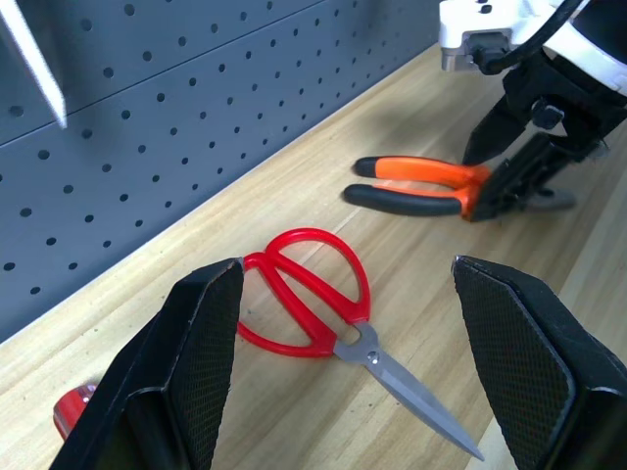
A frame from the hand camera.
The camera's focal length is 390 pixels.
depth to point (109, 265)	27.8 centimetres
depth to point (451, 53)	20.4 centimetres
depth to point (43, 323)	24.2 centimetres
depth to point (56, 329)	23.8 centimetres
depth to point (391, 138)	34.4 centimetres
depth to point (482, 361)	8.8 centimetres
